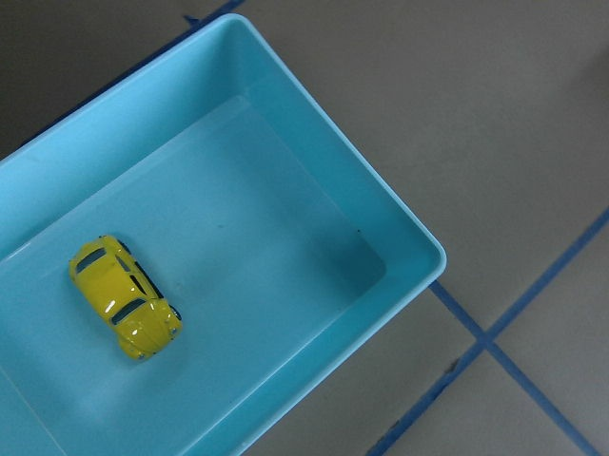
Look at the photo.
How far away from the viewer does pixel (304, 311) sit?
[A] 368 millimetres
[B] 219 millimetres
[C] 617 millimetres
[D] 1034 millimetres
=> A
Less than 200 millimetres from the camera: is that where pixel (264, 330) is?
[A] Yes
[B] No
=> B
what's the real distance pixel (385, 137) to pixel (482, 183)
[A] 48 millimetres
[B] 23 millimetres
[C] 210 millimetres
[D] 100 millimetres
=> D
